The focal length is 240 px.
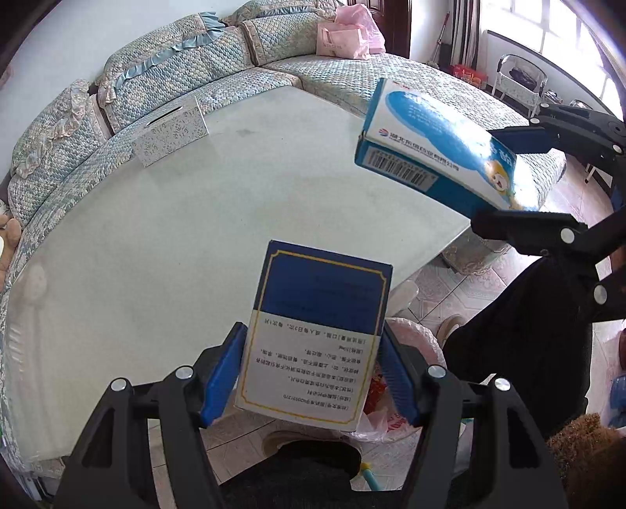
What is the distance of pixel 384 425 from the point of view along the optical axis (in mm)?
384

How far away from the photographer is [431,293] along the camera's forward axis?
707mm

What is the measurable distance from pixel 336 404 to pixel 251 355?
4.3cm

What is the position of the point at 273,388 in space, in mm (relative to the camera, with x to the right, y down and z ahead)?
(-16, 55, 95)

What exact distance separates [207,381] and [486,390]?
0.327ft

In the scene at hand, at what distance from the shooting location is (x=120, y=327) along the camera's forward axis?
0.842 feet

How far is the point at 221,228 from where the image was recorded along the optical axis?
32.3 centimetres

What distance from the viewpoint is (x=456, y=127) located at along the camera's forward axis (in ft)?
0.30

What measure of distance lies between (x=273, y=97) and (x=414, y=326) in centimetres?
68.2

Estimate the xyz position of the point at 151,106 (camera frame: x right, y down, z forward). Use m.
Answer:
(-0.859, -0.851, 0.882)

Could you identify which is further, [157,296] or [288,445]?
[288,445]

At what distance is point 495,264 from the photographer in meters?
0.73

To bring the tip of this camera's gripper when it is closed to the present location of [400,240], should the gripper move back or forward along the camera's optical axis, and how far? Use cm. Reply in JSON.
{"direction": "forward", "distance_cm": 15.7}

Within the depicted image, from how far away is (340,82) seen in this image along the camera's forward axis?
71.8 centimetres

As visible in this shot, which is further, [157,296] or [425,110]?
[157,296]

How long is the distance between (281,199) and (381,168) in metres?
0.26

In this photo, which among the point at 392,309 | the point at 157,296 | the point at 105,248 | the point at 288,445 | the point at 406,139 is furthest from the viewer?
the point at 392,309

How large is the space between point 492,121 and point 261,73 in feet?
3.47

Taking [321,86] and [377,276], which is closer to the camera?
[377,276]

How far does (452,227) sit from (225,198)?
1.127 feet

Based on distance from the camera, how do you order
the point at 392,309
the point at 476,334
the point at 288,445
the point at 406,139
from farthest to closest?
the point at 392,309 > the point at 288,445 > the point at 476,334 > the point at 406,139

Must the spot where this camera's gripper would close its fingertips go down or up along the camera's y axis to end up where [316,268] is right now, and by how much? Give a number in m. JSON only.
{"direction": "up", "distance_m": 0.032}

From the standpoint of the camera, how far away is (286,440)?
49.1 cm

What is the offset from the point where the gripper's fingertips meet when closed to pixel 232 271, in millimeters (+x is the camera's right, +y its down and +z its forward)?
(-95, -25, 155)

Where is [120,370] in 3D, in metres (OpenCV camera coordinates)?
(-0.256, 0.145, 0.225)

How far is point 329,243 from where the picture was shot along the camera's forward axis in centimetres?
29.3

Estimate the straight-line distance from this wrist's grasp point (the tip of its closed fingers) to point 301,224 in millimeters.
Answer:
200
